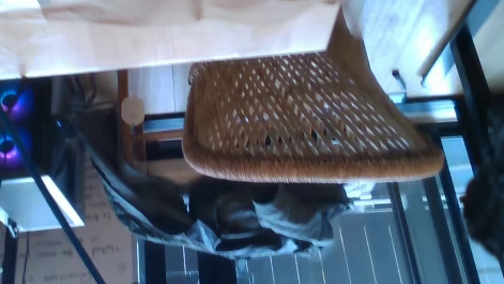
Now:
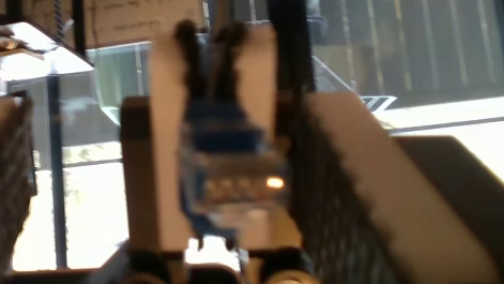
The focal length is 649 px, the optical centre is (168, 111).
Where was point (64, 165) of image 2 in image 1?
out of view
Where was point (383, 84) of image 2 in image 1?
out of view
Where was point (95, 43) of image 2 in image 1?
out of view
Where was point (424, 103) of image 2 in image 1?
out of view
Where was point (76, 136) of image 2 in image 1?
out of view
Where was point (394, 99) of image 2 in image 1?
out of view
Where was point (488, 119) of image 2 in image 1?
out of view
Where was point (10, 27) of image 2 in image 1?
out of view
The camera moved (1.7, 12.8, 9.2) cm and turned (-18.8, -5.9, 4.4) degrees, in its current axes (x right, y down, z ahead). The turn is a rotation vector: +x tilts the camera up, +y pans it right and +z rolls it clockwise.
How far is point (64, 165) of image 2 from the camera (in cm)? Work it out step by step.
In image 1: out of view, so can't triangulate
Estimated depth ≈ 283.0 cm
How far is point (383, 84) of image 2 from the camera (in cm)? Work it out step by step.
In image 1: out of view, so can't triangulate
Estimated depth ≈ 268.0 cm
